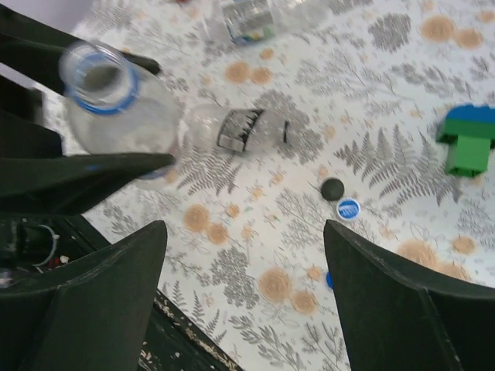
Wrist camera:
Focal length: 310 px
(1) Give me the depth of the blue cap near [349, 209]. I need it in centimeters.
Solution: The camera is 37.6cm from the blue cap near [349, 209].
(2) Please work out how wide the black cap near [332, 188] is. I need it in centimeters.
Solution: I'd estimate 3.2cm.
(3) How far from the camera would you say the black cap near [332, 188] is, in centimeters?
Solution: Maybe 39.2cm.
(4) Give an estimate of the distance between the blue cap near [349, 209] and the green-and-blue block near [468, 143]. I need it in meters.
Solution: About 0.151m apart.
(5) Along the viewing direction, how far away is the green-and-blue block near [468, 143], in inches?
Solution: Somewhere near 13.4in.
